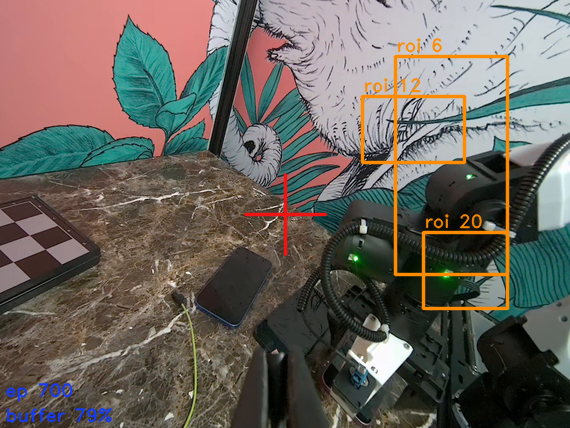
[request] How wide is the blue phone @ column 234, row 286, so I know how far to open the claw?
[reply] ~73 mm
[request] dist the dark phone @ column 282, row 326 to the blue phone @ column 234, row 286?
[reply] ~92 mm
